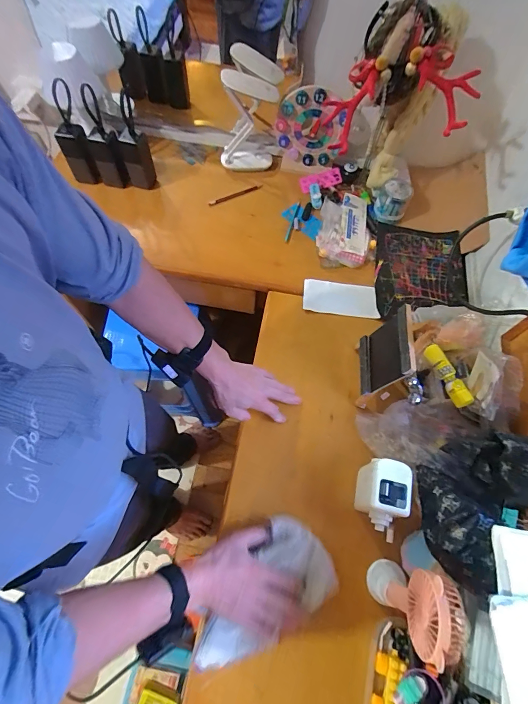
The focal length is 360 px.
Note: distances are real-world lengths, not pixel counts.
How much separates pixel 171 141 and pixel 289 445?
2.990ft

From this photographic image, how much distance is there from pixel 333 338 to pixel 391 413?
0.202 meters

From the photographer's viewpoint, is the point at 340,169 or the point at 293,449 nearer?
the point at 293,449

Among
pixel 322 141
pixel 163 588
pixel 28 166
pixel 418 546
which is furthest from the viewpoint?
pixel 322 141

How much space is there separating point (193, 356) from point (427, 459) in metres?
0.430

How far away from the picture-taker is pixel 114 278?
41.1 centimetres

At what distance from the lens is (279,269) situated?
0.861 meters

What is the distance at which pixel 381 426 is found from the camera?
0.656 meters

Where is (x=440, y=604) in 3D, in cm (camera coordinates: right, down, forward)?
(19.3, 27.7, 38.9)

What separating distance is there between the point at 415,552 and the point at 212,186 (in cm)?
95.2

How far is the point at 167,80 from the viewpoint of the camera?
104.9cm

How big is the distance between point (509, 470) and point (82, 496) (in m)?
0.545

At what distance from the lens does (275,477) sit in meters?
0.640

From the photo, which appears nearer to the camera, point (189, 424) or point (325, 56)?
point (325, 56)

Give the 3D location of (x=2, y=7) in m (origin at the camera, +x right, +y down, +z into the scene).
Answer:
(-0.576, -0.758, 0.782)

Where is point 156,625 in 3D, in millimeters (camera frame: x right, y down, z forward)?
(-128, 328, 425)

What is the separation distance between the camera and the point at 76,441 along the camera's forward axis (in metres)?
0.343

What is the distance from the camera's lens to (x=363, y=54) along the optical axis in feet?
2.170

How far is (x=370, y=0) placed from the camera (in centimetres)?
80.5

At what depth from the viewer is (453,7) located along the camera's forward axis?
69.1 centimetres

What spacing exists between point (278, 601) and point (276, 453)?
22.6cm

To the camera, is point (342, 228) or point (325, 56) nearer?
point (342, 228)

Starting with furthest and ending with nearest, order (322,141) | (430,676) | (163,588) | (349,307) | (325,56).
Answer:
(325,56), (322,141), (349,307), (430,676), (163,588)
